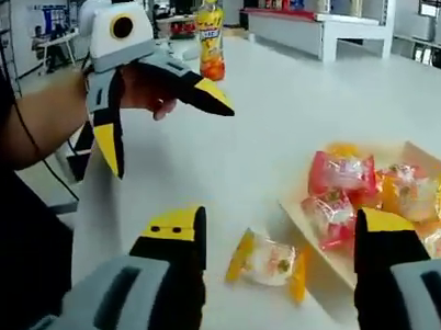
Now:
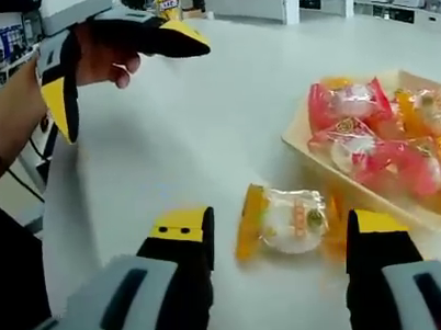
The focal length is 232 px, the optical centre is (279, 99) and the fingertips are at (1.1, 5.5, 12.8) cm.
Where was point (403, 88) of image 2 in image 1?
[400, 163]
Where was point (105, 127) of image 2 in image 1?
[141, 150]
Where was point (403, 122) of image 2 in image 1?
[382, 201]
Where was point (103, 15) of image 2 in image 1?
[146, 60]
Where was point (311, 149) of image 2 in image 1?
[301, 209]
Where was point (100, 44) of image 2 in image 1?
[141, 81]
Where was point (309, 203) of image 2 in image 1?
[284, 253]
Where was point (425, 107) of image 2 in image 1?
[400, 196]
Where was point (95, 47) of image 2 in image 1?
[137, 82]
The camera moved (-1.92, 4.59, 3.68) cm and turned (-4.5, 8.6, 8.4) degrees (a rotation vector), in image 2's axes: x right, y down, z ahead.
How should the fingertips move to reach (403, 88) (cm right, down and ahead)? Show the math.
Same point in image 1: (400, 163)
Lens distortion: too large to triangulate
Depth by eye ≈ 25.0 cm
Right of the camera ≈ 14.8 cm
Down from the camera ≈ -1.3 cm
From the fingertips = (right, down, depth) − fingertips = (14.8, -1.3, 25.0) − (1.1, 5.5, 12.8) = (13.7, -6.8, 12.2) cm
Between the fingers? no
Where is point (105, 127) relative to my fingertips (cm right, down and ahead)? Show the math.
Same point in image 1: (141, 150)
Lens distortion: too large to triangulate
Depth by eye ≈ 22.2 cm
Right of the camera ≈ -21.2 cm
Down from the camera ≈ 3.5 cm
From the fingertips = (right, down, depth) − fingertips = (-21.2, 3.5, 22.2) − (1.1, 5.5, 12.8) = (-22.3, -2.0, 9.4) cm
Between the fingers? no
